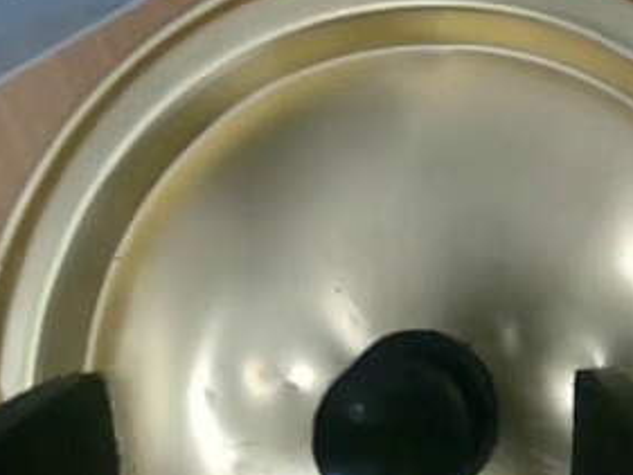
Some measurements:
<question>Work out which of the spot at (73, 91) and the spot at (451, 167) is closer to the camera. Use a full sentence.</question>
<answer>Between the spot at (73, 91) and the spot at (451, 167), the one that comes first in depth is the spot at (451, 167).</answer>
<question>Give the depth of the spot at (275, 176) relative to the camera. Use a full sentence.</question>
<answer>In camera coordinates, the spot at (275, 176) has a depth of 17 centimeters.</answer>
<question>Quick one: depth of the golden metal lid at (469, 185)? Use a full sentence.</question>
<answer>From where the picture was taken, the golden metal lid at (469, 185) is about 16 centimeters away.</answer>
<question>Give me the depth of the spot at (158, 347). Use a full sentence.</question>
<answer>The z-distance from the camera to the spot at (158, 347) is 18 centimeters.</answer>
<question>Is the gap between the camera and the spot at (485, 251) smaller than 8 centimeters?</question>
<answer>no</answer>
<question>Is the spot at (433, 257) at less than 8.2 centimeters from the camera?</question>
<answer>no</answer>
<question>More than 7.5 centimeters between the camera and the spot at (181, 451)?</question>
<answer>yes</answer>
